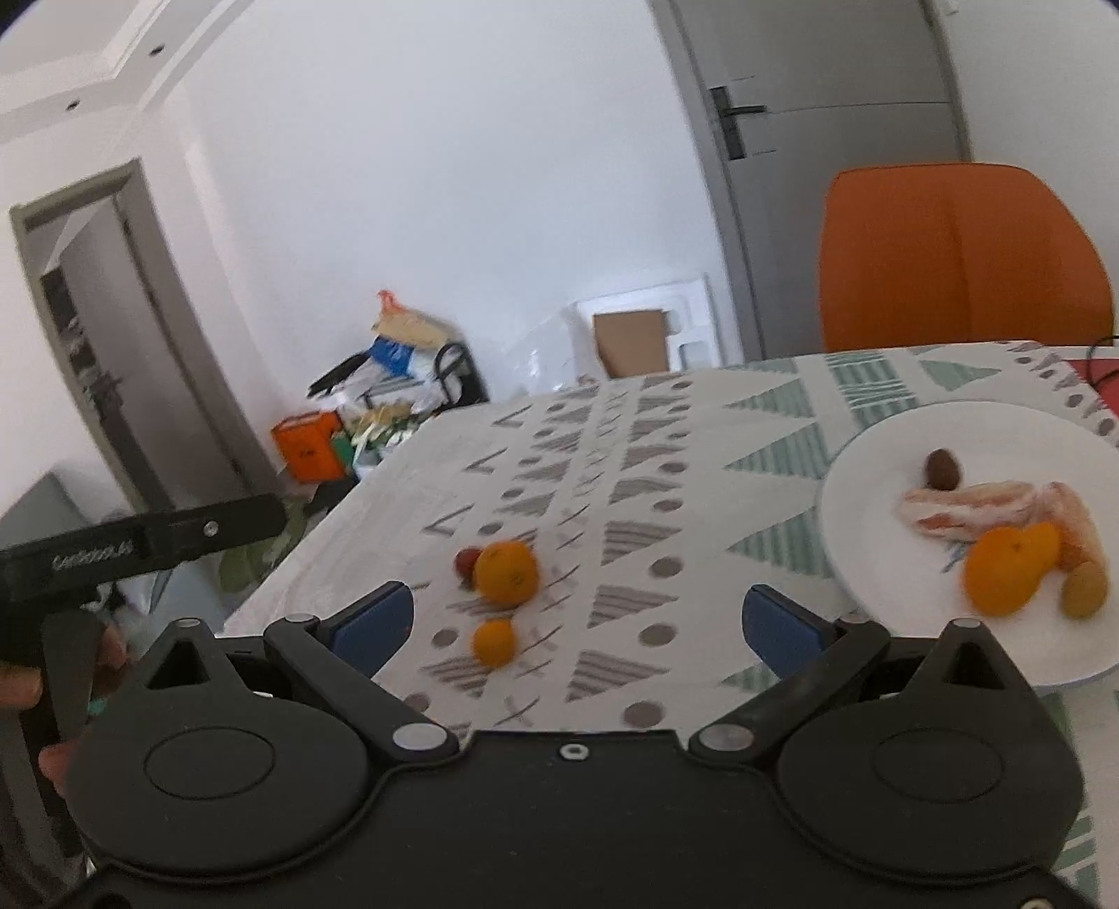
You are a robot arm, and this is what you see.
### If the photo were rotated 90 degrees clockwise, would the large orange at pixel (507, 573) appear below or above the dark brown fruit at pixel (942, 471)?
above

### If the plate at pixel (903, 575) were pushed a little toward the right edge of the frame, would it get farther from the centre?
yes

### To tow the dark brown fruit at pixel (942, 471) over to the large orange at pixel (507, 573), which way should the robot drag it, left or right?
left

